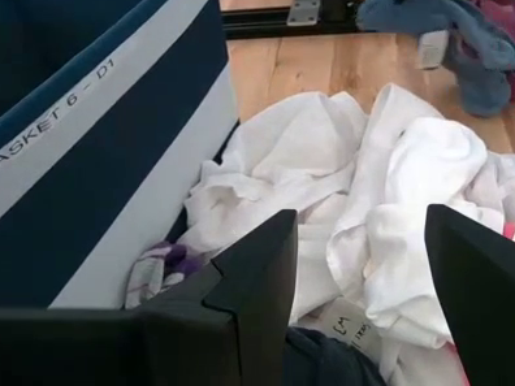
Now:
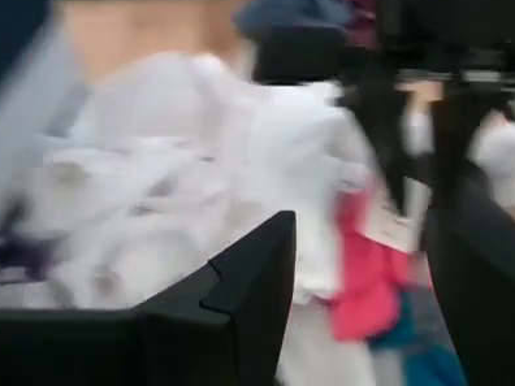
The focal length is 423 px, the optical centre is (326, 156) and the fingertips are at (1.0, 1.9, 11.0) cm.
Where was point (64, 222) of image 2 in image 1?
[218, 239]
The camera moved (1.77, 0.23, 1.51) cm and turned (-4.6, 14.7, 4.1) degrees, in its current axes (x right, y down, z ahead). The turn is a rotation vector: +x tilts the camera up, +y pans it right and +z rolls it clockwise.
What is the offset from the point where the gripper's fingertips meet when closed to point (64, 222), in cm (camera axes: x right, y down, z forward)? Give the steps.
Same point in image 1: (218, 239)
Lens distortion: small
With the camera's turn undone = (218, 239) rotated by (4.6, -14.7, -4.1) degrees = (100, 223)
Disparity in x = 100 - 64 = 36 px
Pixels from centre = 100 - 326 = -226 px
Depth = (focal length × move right - pixels from centre × move ahead) / disparity = (423 × 1.77 - (-226) × 1.51) / 36 = (748.71 - (-341.26)) / 36 = 1089.97 / 36 = 30.3 cm
Right of the camera ≈ -19.0 cm
Down from the camera ≈ 4.8 cm
Offset = (right, down, depth) - fingertips = (-19.0, 4.8, 30.3) - (1.0, 1.9, 11.0) = (-20.0, 2.9, 19.3) cm
Between the fingers? no
